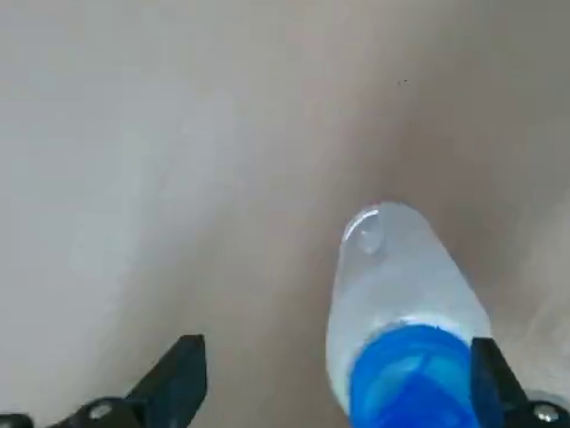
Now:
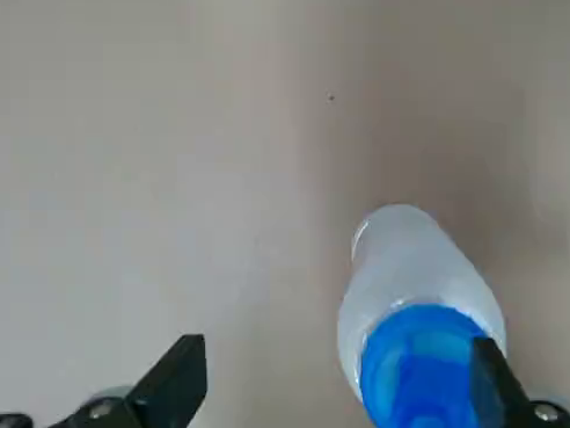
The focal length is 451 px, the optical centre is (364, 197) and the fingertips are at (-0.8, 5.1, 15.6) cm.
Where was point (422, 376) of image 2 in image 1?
[412, 395]
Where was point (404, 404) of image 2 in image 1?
[388, 416]
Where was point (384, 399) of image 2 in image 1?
[374, 408]
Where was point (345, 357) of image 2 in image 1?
[335, 362]
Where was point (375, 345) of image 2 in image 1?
[372, 356]
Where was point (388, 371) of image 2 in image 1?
[381, 385]
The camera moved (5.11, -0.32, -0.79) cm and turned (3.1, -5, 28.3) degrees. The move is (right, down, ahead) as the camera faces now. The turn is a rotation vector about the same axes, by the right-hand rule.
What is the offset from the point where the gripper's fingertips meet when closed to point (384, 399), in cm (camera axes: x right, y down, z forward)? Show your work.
Match in image 1: (374, 408)
Lens distortion: small
With the camera's turn undone = (374, 408) rotated by (-3.1, 5, -28.3) degrees = (522, 400)
Shift in x = 522 - 384 = 138 px
Pixels from centre = 522 - 364 = 158 px
Depth = (focal length * move right - pixels from centre * move ahead) / shift = (451 * 5.11 - 158 * (-0.79)) / 138 = (2304.61 - (-124.82)) / 138 = 2429.43 / 138 = 17.6 cm
Right of the camera = (x - centre x) * depth / focal length = (384 - 364) * 17.6 / 451 = 0.8 cm
Down from the camera = (y - centre y) * depth / focal length = (399 - 197) * 17.6 / 451 = 7.9 cm
From the fingertips = (right, down, depth) - fingertips = (0.8, 7.9, 17.6) - (-0.8, 5.1, 15.6) = (1.6, 2.8, 2.0) cm
Between the fingers? no
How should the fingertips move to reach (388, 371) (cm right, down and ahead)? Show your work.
Match in image 1: (381, 385)
Lens distortion: small
With the camera's turn undone = (381, 385) rotated by (-3.1, 5, -28.3) degrees = (517, 375)
Shift in x = 517 - 388 = 129 px
Pixels from centre = 517 - 364 = 153 px
Depth = (focal length * move right - pixels from centre * move ahead) / shift = (451 * 5.11 - 153 * (-0.79)) / 129 = (2304.61 - (-120.87)) / 129 = 2425.48 / 129 = 18.8 cm
Right of the camera = (x - centre x) * depth / focal length = (388 - 364) * 18.8 / 451 = 1.0 cm
Down from the camera = (y - centre y) * depth / focal length = (371 - 197) * 18.8 / 451 = 7.3 cm
From the fingertips = (right, down, depth) - fingertips = (1.0, 7.3, 18.8) - (-0.8, 5.1, 15.6) = (1.8, 2.2, 3.2) cm
Between the fingers? no
